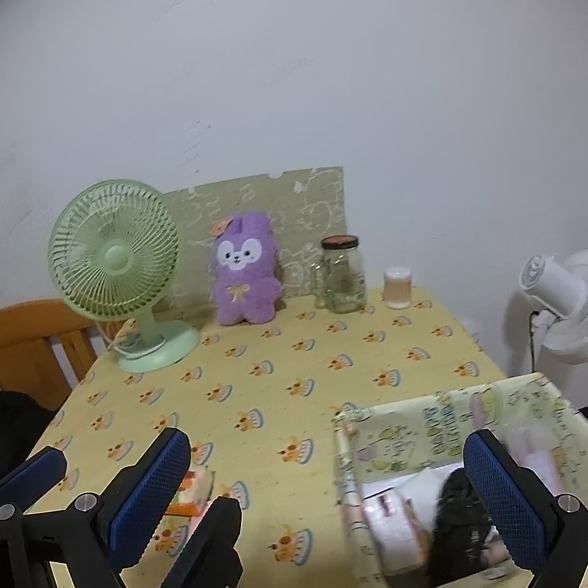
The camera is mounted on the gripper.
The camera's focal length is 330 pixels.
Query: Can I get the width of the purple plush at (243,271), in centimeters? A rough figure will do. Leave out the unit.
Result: 13
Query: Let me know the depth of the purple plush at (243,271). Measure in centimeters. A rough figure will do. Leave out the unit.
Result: 60
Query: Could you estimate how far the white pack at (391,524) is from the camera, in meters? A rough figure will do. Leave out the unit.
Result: 0.17
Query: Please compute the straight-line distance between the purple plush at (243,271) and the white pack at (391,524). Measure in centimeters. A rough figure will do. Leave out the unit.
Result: 53
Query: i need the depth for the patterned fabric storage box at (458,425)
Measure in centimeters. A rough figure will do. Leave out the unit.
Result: 26
